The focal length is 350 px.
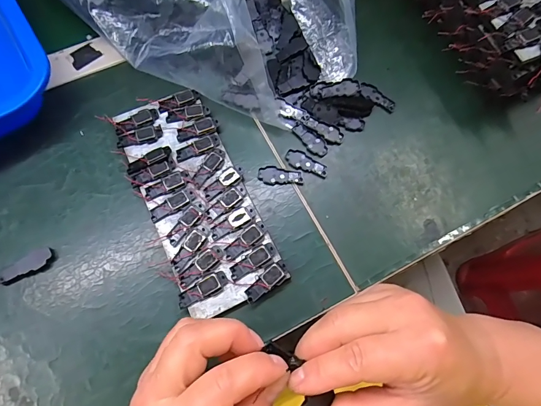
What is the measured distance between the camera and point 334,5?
327 mm

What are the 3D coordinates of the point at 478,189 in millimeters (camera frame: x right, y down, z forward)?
(180, -12, 303)

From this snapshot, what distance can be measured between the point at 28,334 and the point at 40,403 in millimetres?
48

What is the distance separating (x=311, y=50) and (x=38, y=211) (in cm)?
28.2

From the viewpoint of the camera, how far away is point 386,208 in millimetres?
296

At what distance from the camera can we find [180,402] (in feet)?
0.55

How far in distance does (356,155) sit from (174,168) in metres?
0.16

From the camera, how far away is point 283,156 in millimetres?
312

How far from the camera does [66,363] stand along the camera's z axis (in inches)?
9.72

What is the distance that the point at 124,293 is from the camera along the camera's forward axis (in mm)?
268

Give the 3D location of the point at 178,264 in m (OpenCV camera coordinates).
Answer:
(-0.071, 0.047, 0.269)

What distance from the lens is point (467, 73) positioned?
1.116 ft

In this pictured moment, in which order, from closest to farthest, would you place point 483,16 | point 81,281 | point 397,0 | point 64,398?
point 64,398 < point 81,281 < point 483,16 < point 397,0

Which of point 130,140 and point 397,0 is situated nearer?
point 130,140

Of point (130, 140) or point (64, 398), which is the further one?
point (130, 140)

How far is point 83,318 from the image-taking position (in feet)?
0.84

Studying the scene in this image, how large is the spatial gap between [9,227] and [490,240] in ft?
3.81

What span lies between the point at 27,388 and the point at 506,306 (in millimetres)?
1000

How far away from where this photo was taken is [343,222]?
292 mm

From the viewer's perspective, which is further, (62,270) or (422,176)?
(422,176)

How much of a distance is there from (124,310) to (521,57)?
0.37m

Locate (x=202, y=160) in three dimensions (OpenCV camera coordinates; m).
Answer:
(-0.059, -0.037, 0.299)

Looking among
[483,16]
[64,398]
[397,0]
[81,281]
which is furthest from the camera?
[397,0]
